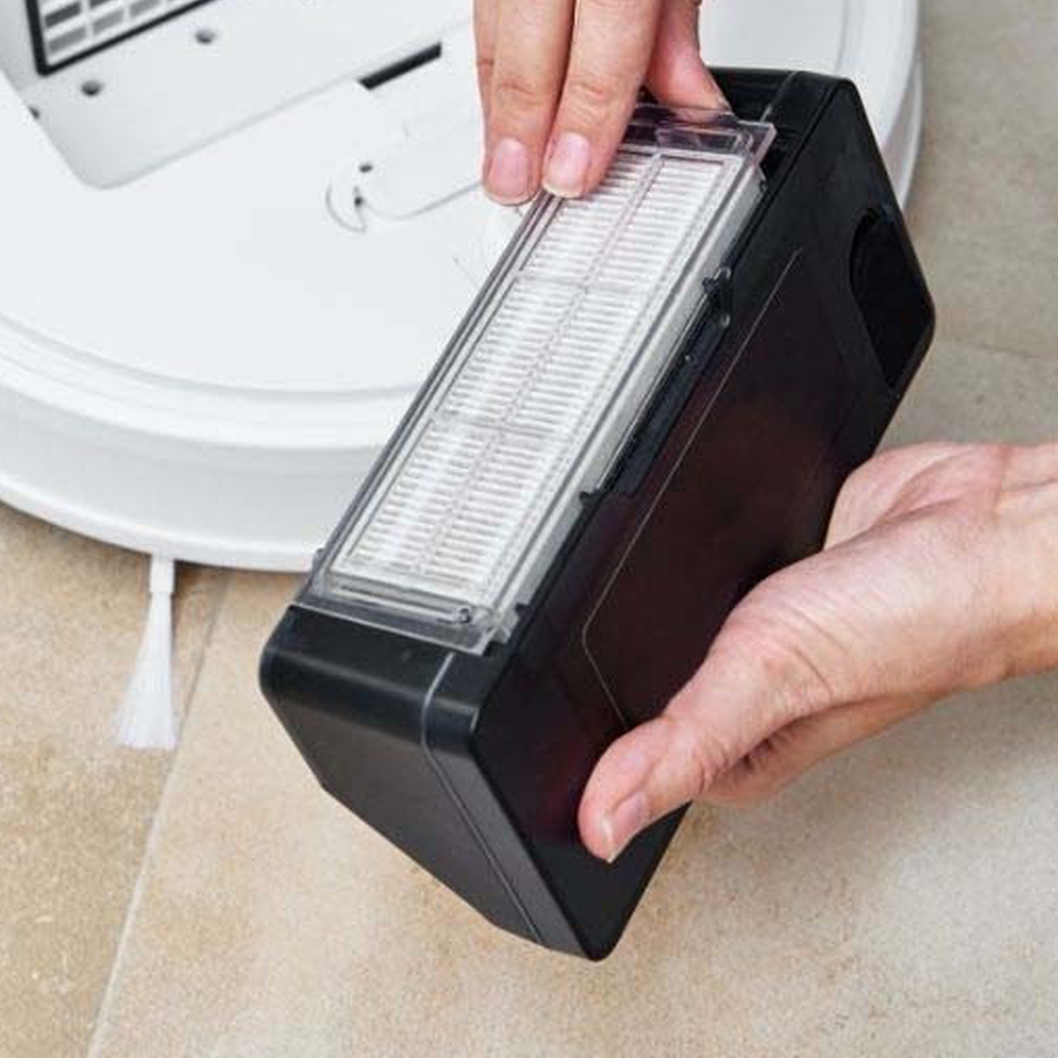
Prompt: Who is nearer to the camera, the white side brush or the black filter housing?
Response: the black filter housing

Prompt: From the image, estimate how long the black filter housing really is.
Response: 188 millimetres

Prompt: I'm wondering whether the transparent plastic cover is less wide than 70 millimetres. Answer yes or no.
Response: yes

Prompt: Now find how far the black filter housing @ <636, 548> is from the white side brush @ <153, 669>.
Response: 214 millimetres

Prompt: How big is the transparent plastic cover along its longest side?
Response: 138 millimetres

